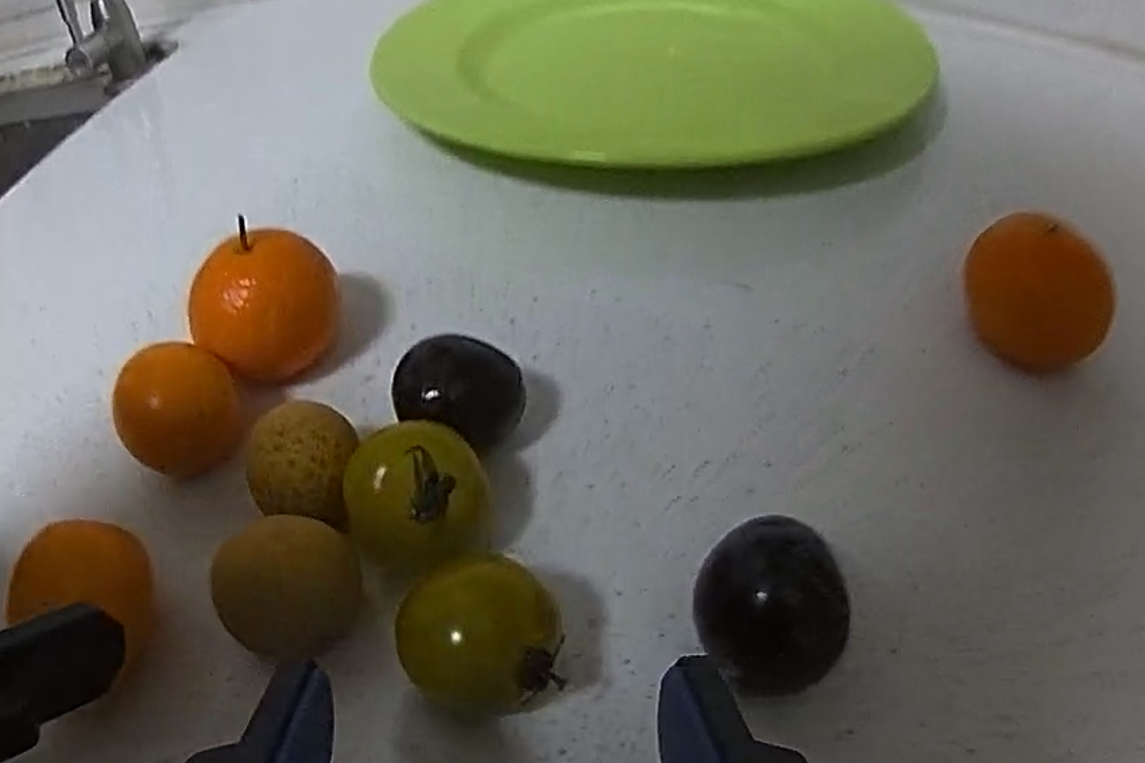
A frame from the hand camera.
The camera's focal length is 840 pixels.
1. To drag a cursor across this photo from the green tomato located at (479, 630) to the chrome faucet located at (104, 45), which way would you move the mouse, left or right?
left
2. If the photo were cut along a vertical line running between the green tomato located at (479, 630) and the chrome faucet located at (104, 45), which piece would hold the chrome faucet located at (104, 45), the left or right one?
left
